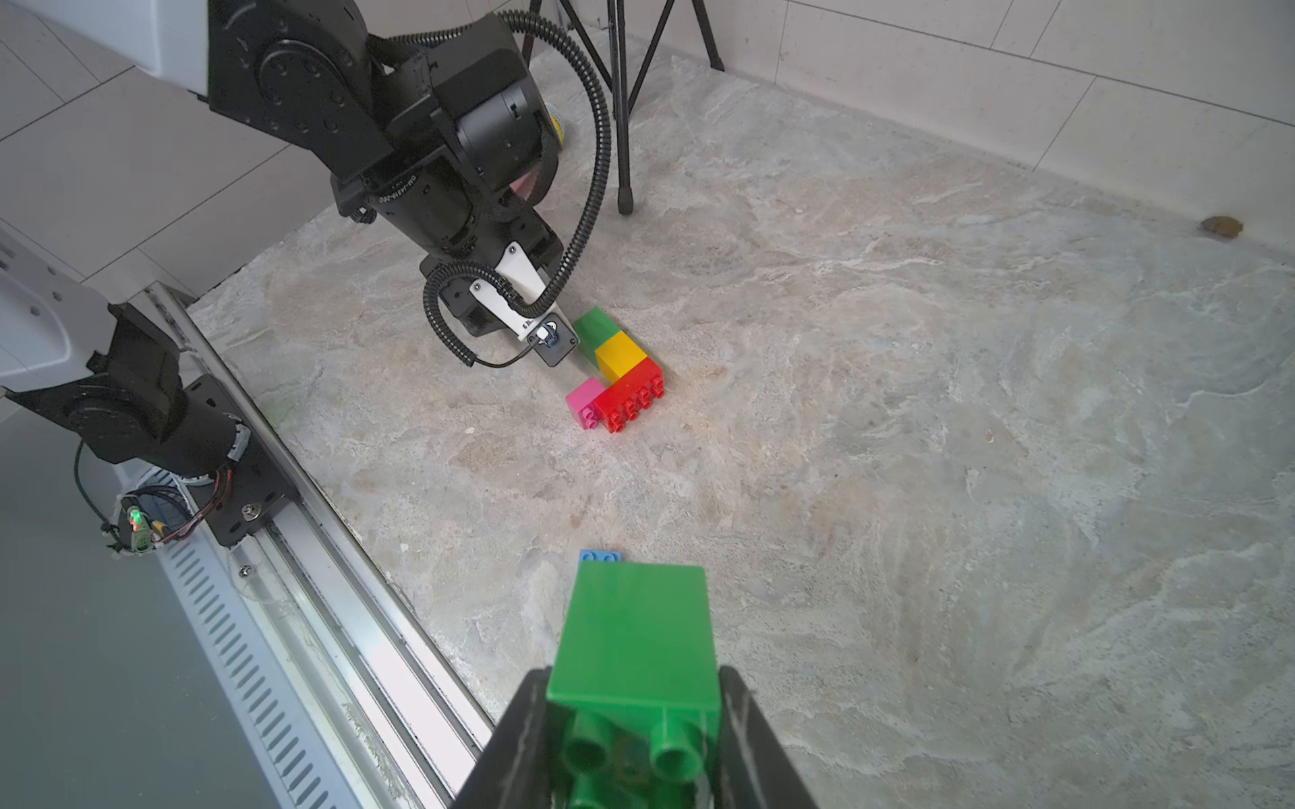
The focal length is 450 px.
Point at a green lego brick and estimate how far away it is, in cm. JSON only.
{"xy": [636, 672], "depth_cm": 8.5}
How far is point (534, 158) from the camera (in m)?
0.264
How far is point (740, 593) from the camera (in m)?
0.334
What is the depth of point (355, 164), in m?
0.247
